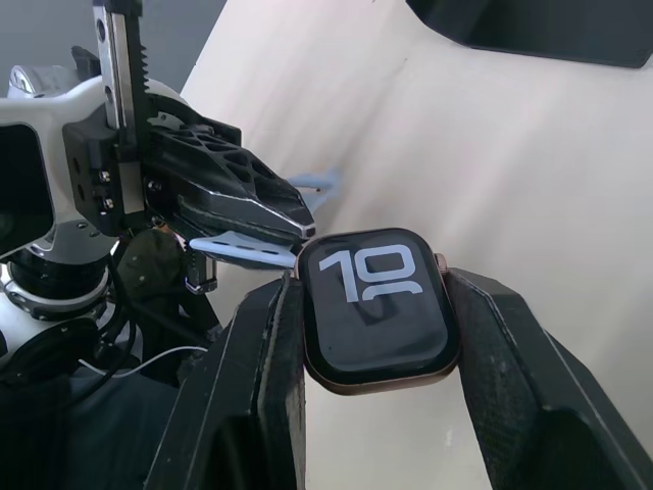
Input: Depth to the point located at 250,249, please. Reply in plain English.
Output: The point located at 250,249 appears at a camera distance of 0.111 m.
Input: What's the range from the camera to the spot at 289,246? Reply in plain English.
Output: From the lens, the spot at 289,246 is about 0.112 m away.
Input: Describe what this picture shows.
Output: A smartwatch with a dark, rounded-square face is held between black gripper jaws over a pale surface, with another robotic gripper and pale blue strap-like pieces beside it.
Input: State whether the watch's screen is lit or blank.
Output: Lit, showing large digits
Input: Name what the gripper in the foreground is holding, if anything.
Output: It is holding a smartwatch with a dark face.
